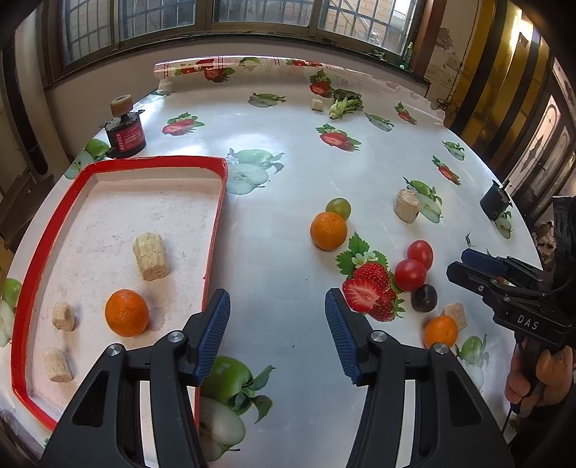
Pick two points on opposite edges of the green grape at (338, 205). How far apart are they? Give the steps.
Physical size ≈ 2.6 cm
Edges: (328, 201), (351, 212)
Size in pixels = √((351 - 328)² + (212 - 201)²) = 25 px
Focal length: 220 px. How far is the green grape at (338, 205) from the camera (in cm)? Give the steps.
Distance = focal length · physical size / size in pixels = 220 · 2.6 / 25 = 22.9 cm
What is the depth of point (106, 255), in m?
0.171
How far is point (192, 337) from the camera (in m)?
0.076
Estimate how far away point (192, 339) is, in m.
0.075
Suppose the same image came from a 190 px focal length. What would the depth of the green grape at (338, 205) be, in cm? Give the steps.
Distance = focal length · physical size / size in pixels = 190 · 2.6 / 25 = 19.8 cm
